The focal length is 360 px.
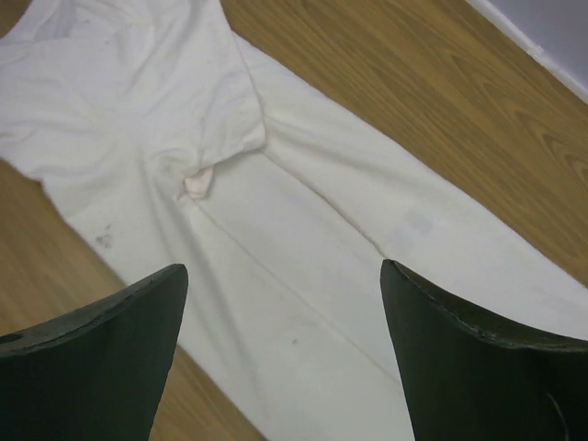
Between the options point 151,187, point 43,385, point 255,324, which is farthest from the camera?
point 151,187

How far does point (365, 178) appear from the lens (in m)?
0.327

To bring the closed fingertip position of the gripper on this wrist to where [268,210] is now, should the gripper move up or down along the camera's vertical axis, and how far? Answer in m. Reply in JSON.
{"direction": "up", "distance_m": 0.030}

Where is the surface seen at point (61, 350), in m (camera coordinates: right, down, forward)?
(-0.046, 0.025, 0.070)

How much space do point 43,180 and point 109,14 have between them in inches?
7.49

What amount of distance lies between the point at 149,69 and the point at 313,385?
330 millimetres

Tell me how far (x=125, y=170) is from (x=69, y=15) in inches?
7.77

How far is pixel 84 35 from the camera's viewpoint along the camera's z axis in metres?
0.369

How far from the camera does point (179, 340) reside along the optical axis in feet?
0.992

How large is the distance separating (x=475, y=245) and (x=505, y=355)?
0.928 feet

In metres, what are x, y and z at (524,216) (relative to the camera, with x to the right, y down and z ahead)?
(0.210, -0.006, 0.331)

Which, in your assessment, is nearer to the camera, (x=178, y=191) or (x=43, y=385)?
(x=43, y=385)

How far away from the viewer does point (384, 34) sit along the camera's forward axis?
37.4 cm

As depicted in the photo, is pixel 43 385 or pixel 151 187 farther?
pixel 151 187

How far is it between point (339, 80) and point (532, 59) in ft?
0.658

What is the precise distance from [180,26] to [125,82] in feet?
0.265

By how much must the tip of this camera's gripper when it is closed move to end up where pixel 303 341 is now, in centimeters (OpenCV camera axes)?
(1.2, 7.9, 15.4)

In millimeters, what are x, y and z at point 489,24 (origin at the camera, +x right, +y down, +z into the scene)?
(203, -209, 377)

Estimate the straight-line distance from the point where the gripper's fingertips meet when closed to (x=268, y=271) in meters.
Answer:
0.169

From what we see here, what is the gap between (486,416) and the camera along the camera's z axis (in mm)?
69

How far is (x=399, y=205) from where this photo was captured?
32.3cm

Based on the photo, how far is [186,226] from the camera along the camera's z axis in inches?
12.62

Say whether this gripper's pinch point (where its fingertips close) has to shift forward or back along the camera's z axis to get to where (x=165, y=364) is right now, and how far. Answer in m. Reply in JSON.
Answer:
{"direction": "back", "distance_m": 0.025}

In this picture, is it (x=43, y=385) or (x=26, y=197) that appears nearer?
(x=43, y=385)

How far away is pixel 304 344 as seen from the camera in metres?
0.302

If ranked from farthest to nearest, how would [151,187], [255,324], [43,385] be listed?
[151,187]
[255,324]
[43,385]

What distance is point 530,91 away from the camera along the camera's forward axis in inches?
14.16
